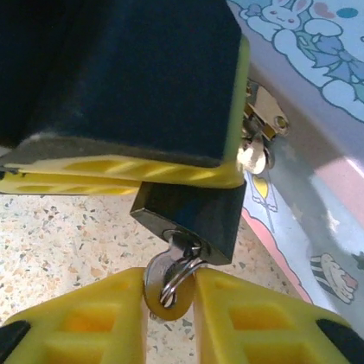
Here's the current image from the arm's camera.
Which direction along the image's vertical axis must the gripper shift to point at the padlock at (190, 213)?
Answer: Up
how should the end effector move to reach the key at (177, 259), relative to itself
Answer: 0.002 m to the right, 0.010 m up and 0.000 m back
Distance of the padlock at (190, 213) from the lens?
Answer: About 0.085 m
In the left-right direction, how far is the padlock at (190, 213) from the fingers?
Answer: 0.005 m to the right
